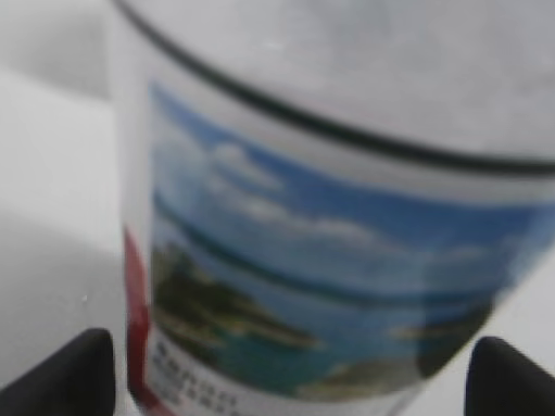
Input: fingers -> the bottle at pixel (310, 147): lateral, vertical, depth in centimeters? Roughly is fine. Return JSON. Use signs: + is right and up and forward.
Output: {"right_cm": 1, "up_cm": 3, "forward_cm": 10}
